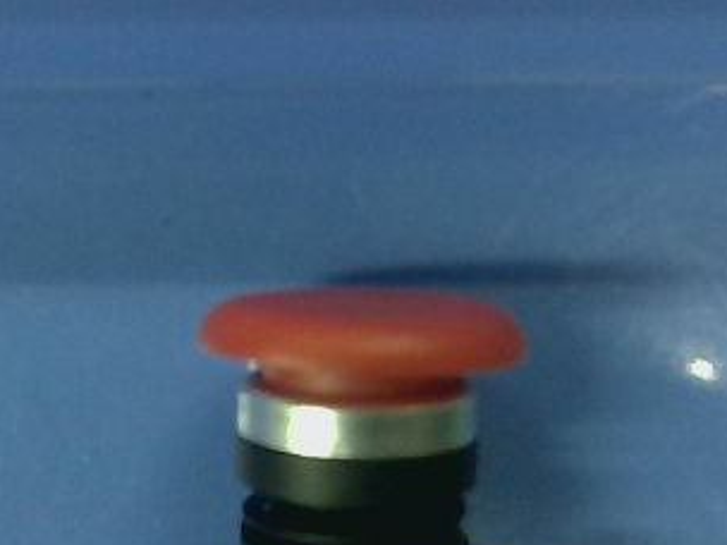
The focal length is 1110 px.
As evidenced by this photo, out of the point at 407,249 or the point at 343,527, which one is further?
the point at 407,249

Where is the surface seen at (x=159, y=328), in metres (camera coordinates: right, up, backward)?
(-0.028, -0.008, -0.151)

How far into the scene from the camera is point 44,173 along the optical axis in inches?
5.85

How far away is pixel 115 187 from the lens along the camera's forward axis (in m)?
0.149

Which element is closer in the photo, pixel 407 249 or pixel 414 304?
pixel 414 304

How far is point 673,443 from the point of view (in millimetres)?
157

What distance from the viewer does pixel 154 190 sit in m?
0.150

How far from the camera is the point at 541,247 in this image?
154mm

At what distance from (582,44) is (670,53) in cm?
1.2

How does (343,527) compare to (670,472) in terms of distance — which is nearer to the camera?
(343,527)

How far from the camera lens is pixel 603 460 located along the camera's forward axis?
0.156m

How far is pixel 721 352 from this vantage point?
15.7 cm

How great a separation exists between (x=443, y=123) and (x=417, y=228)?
0.014 m

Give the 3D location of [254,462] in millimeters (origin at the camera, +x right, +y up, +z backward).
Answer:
(-12, -22, -125)

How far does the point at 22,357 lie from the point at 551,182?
2.98 inches

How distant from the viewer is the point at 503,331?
12.8cm

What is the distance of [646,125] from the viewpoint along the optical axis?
0.506 ft

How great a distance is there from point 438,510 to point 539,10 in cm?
6.0

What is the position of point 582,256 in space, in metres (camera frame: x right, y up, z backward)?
(0.029, 0.002, -0.155)

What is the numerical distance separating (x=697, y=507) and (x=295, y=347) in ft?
0.232
